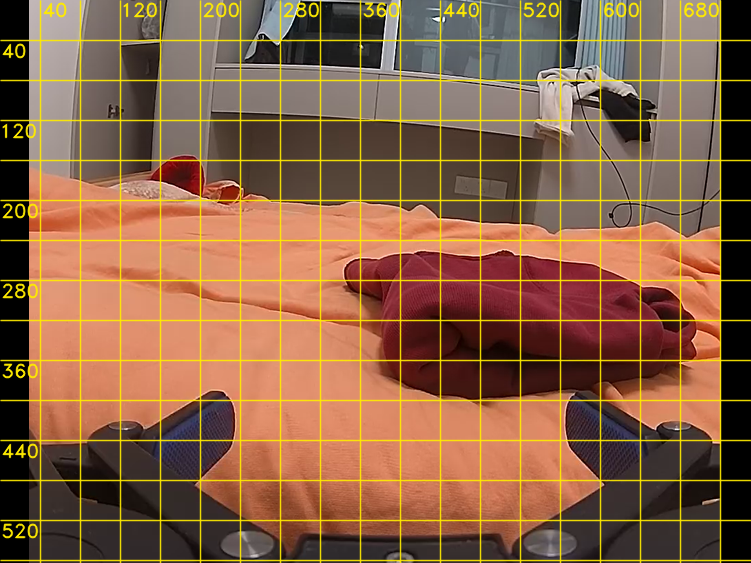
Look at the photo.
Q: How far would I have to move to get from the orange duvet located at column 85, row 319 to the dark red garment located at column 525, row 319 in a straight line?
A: 268 mm
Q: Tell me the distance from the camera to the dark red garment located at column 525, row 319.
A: It's about 290 mm away.
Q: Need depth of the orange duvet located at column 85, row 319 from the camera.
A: About 282 mm from the camera.
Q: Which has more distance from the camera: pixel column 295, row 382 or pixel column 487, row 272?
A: pixel column 487, row 272
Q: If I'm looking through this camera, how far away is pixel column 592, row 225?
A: It's about 1938 mm away.
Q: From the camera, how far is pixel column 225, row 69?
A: It's about 1942 mm away.
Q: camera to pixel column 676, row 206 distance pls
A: The depth is 1868 mm.
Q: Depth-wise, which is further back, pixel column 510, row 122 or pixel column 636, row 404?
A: Pixel column 510, row 122 is farther.
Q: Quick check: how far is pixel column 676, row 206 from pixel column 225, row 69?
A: That's roughly 1964 mm.
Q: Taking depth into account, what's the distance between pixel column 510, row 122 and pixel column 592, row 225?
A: Somewhere around 532 mm.
